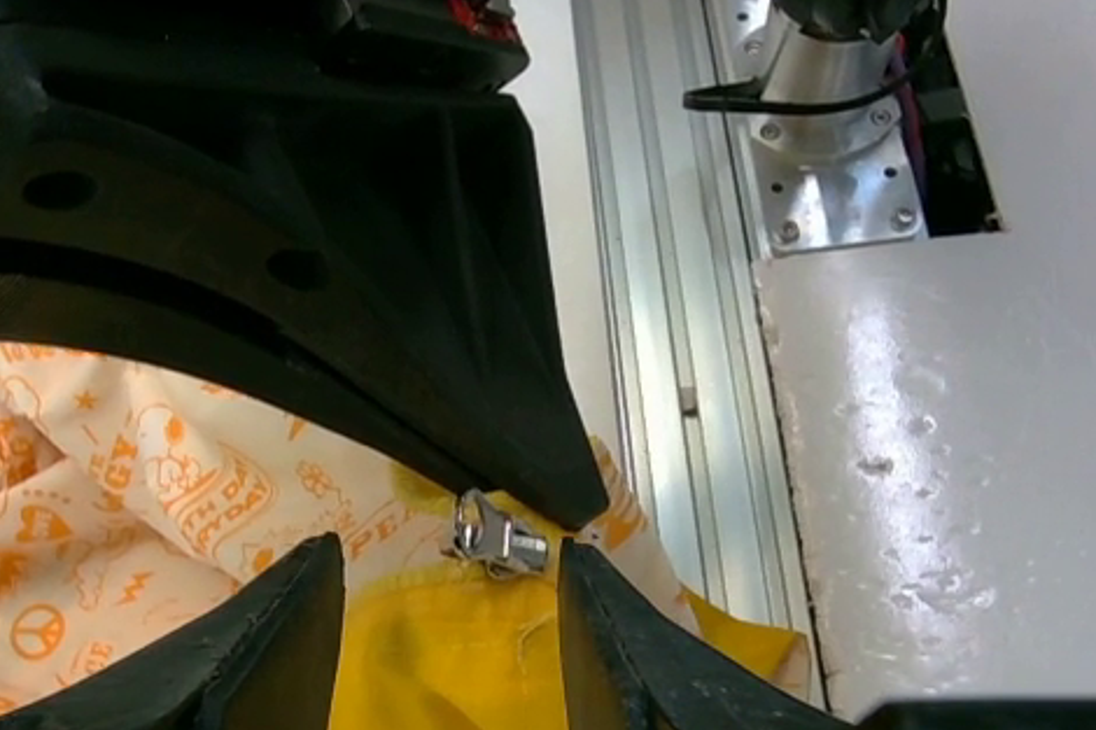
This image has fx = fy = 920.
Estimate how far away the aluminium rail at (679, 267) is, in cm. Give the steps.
Physical size ≈ 7.8 cm
Edges: (605, 281), (746, 256)
Apparent size = √((746 − 605)² + (281 − 256)²) = 143 px
Distance = focal length × physical size ÷ apparent size = 920 × 7.8 ÷ 143 = 50.2 cm
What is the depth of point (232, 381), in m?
0.149
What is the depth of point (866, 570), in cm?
43.2
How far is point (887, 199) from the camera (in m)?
0.492
